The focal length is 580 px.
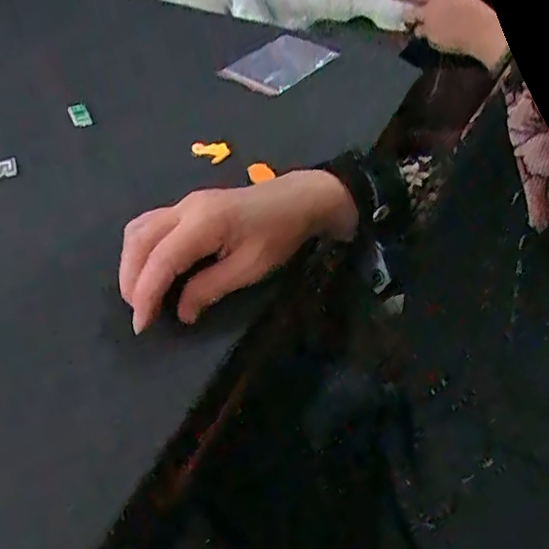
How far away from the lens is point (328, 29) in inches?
32.94

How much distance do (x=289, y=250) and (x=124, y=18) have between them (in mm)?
485

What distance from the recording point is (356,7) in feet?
2.84

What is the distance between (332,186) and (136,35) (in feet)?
1.53

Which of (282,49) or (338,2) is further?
(338,2)

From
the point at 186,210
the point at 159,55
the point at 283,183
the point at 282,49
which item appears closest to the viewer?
the point at 186,210

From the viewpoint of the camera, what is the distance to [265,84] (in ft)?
1.81

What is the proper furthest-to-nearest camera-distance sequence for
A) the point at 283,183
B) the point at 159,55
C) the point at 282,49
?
1. the point at 159,55
2. the point at 282,49
3. the point at 283,183

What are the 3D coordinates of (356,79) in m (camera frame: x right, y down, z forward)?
(0.119, -0.281, 0.831)

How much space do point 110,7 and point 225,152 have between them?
1.048 feet

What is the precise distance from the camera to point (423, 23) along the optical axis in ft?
2.57

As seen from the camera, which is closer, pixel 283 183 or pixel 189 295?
pixel 189 295

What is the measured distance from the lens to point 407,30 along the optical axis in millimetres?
829

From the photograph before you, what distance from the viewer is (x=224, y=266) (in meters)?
0.35

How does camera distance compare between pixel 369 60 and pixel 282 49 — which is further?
pixel 369 60

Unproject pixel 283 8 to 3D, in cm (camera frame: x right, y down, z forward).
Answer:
(1.3, -38.1, 82.5)

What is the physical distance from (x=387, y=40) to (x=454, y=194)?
50.1 cm

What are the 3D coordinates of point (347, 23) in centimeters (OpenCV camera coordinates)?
(10.7, -36.6, 84.3)

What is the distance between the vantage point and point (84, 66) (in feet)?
2.19

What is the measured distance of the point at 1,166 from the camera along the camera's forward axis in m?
0.46

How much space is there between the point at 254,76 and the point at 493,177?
254mm

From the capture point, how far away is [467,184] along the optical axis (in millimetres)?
415

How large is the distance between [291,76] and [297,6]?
1.042 ft
